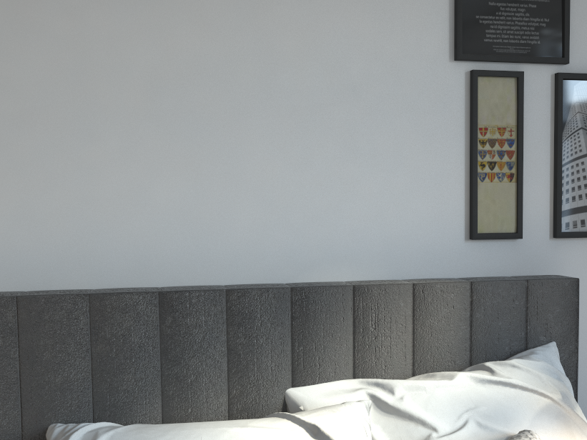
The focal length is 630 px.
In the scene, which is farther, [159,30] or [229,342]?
[159,30]

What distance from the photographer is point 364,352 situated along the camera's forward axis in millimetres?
1682

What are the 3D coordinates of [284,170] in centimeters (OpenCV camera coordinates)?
(-3, -14, 181)

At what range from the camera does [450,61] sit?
189 cm

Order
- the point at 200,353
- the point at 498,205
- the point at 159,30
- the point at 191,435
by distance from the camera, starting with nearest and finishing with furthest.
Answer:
1. the point at 191,435
2. the point at 200,353
3. the point at 159,30
4. the point at 498,205

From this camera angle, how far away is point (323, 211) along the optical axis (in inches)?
72.0

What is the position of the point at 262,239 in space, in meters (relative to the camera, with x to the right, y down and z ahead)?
(-0.09, 0.06, 1.80)

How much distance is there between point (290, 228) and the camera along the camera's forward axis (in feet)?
5.95

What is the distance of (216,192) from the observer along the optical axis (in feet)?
5.83

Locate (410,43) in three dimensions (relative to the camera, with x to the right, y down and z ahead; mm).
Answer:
(340, -515, 1872)

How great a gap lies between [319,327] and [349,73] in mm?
734

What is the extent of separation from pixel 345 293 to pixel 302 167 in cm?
39

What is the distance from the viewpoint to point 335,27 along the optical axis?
1.83 meters

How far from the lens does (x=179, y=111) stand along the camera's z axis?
1.76 m

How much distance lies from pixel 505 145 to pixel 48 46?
4.33ft

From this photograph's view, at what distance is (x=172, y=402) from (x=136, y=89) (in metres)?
0.84

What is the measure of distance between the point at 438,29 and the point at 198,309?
42.2 inches

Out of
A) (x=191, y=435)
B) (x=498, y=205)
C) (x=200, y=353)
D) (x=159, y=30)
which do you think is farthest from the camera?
(x=498, y=205)

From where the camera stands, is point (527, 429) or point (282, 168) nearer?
point (527, 429)

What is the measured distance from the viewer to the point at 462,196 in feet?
6.24

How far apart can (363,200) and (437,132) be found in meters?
0.30

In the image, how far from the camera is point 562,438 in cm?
147

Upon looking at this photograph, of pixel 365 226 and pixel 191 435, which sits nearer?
pixel 191 435
